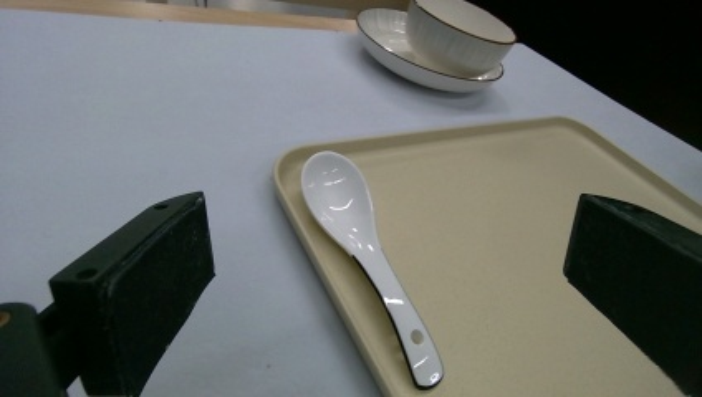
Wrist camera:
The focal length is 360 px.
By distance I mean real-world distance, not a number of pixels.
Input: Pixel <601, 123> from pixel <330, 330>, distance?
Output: 479 mm.
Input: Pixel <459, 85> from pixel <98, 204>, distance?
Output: 325 mm.
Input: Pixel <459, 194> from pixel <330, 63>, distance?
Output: 203 mm.
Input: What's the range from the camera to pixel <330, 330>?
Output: 170 mm.
